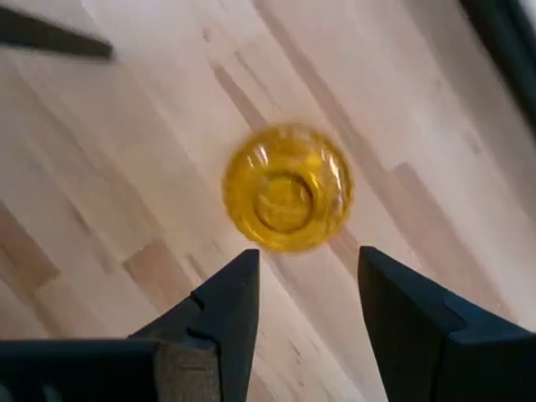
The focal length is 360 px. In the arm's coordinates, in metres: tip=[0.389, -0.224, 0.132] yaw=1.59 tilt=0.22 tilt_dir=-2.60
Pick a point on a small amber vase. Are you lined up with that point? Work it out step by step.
Small amber vase: pixel (287, 200)
Going straight down, the gripper lands at: (312, 229)
Gap right in the picture: about -0.011 m
Gap up in the picture: about 0.012 m
Picture right, in the arm's axes = (cos(yaw), sin(yaw)) = (cos(1.59), sin(1.59)) = (-0.019, 1.000)
Picture up, in the arm's axes = (-sin(yaw), cos(yaw)) = (-1.000, -0.019)
Move = gap right * picture right + gap up * picture up = -0.011 * (-0.019, 1.000) + 0.012 * (-1.000, -0.019) = (-0.012, -0.011) m
Target = tip + move = (0.389, -0.224) + (-0.012, -0.011) = (0.377, -0.235) m
Distance to move = sqrt((-0.012)^2 + (-0.011)^2) = 0.016 m
Lined up (within 0.02 m)? 0.016 < 0.02, so yes
